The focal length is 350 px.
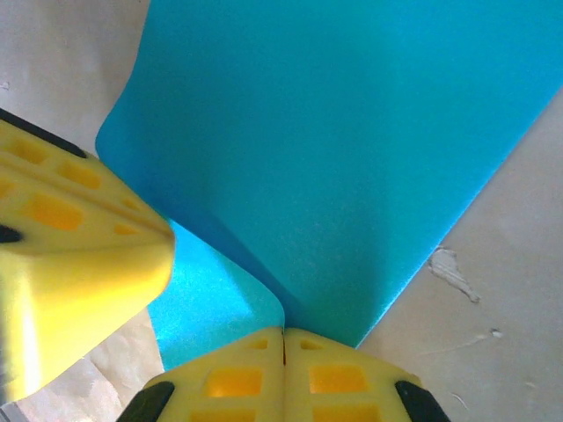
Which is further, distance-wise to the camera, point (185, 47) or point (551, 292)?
point (185, 47)

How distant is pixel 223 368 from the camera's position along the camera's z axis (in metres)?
0.070

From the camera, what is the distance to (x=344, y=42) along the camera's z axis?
72 mm

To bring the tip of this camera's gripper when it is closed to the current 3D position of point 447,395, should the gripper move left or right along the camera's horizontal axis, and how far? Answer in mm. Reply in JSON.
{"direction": "right", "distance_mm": 35}

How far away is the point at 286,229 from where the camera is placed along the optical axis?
8.6cm

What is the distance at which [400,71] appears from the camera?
67 millimetres

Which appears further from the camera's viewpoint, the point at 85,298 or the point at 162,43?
the point at 162,43

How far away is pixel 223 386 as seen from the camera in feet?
0.237

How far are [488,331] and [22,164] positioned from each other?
10.2 cm

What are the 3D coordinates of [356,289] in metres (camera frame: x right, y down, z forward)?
(0.017, 0.017, 0.080)

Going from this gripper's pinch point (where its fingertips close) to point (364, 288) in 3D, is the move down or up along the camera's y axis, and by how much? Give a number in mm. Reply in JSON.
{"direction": "up", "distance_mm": 18}

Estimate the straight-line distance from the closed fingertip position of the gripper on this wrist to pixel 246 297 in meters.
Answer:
0.016

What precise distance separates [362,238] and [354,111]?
0.028 m

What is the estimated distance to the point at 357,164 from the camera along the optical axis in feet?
0.246

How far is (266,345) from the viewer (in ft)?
0.263

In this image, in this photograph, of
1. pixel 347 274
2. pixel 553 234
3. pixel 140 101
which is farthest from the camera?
pixel 140 101

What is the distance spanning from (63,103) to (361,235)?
118 millimetres

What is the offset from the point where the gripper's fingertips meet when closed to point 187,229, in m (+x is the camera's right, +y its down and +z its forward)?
(-0.028, -0.031, 0.009)

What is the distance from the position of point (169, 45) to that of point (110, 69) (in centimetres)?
2.8

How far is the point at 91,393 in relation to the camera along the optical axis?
0.500 feet

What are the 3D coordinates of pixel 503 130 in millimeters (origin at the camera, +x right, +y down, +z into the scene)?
(39, -15, 61)

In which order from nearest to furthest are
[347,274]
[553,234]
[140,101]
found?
[553,234], [347,274], [140,101]

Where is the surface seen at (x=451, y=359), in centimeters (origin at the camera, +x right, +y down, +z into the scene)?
(3.6, 3.1, 7.2)

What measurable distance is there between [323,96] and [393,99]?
0.050 feet

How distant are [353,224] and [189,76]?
0.195 feet

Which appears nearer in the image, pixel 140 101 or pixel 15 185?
pixel 15 185

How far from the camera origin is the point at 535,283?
63 millimetres
